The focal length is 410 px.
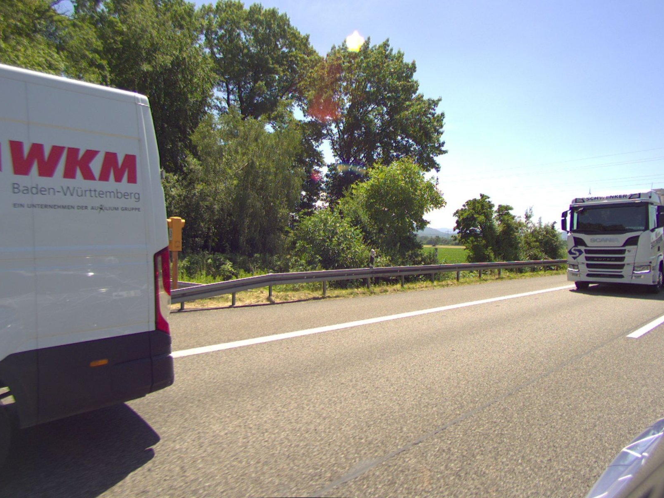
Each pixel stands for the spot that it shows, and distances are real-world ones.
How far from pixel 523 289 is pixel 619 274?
309 centimetres

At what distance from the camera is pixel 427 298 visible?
11811 mm

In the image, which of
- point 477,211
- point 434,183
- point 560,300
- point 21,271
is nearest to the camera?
point 21,271

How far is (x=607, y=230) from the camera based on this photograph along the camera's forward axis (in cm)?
1453

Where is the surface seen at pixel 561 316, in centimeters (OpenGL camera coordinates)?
(480, -136, -900)

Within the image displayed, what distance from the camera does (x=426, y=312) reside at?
932cm

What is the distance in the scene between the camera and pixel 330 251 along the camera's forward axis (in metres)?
16.0

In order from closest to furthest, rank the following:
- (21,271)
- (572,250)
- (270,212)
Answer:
(21,271) → (572,250) → (270,212)

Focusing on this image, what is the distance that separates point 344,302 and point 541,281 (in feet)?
34.8

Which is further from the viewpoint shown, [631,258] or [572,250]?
[572,250]

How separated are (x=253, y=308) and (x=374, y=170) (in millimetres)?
13370

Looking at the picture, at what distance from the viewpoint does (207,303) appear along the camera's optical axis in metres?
10.2

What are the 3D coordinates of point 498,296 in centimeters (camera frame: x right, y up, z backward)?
(485, -132, -1247)

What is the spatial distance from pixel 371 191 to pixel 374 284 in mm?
7551

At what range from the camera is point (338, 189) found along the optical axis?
129ft

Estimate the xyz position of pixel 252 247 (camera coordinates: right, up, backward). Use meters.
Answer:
(-5.66, 0.14, -29.08)

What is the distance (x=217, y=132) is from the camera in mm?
3526

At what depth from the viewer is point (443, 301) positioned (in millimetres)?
11126

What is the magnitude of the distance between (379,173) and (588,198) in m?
9.25

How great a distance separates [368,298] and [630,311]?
5.95 meters

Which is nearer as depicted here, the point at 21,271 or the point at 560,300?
the point at 21,271

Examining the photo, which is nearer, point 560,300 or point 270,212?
point 560,300

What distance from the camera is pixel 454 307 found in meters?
10.2
